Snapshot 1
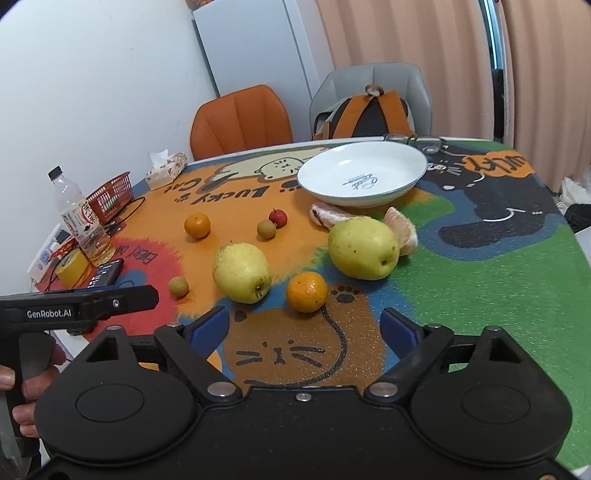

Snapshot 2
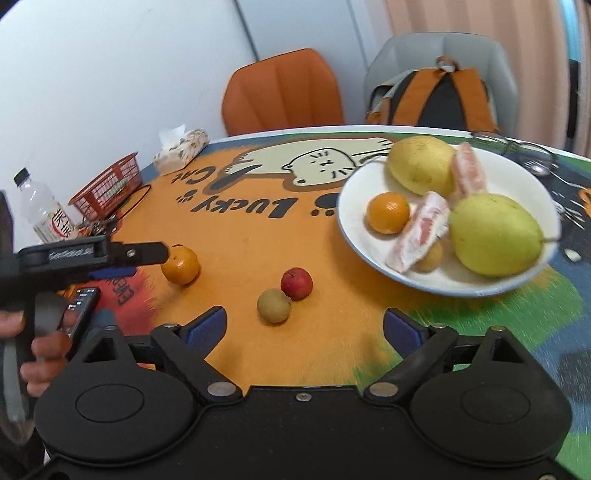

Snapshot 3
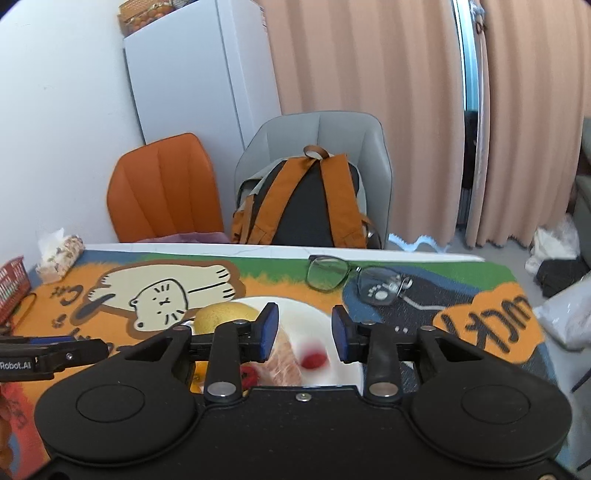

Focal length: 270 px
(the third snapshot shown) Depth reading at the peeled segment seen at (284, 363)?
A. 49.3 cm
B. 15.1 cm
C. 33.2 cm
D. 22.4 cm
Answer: D.
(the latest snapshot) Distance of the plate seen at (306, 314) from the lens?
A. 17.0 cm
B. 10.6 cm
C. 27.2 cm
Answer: C.
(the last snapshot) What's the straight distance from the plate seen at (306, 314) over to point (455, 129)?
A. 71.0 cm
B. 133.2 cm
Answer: B.
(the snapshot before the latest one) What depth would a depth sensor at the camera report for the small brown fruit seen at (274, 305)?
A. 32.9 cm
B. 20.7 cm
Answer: B.
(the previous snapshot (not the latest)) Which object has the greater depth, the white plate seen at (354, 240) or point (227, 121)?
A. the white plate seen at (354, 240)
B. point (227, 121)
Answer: B.
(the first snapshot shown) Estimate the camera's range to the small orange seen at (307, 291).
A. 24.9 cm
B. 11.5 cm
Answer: A.
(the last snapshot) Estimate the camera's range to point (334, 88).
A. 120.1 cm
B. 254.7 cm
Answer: A.
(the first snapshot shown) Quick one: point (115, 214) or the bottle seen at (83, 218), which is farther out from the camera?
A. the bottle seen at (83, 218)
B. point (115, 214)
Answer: B.
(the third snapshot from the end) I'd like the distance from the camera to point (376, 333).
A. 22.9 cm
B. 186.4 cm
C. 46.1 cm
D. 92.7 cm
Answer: A.
